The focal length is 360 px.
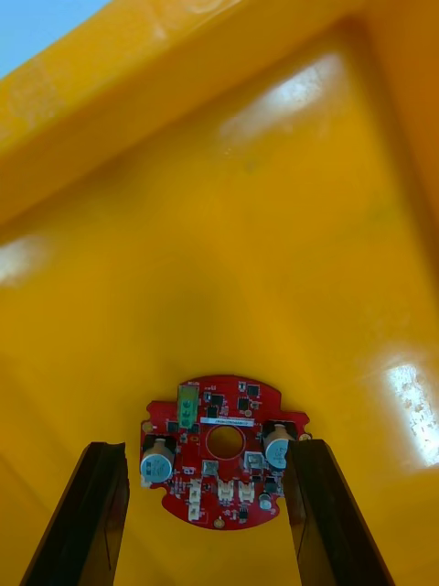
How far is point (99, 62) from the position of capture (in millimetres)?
92

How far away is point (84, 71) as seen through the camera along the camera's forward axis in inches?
3.67

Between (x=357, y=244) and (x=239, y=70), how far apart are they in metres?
0.091

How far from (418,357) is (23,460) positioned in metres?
0.229

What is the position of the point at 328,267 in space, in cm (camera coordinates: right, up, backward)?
(5.6, 0.8, -17.0)

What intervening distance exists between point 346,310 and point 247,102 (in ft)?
0.348

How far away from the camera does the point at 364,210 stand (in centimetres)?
16.2

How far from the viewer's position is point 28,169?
5.00 inches

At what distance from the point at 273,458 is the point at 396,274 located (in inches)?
4.21

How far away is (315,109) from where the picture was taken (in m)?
0.151

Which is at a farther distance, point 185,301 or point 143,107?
point 185,301

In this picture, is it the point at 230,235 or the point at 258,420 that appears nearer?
the point at 230,235

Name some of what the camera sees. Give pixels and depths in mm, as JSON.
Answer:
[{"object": "board", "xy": [220, 450], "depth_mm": 194}]

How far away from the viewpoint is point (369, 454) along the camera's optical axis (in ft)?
0.655

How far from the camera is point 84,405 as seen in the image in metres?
0.198

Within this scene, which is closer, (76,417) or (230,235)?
(230,235)

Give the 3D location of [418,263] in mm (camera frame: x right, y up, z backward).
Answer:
(98, 10, -168)

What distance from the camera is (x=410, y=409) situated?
7.49 inches
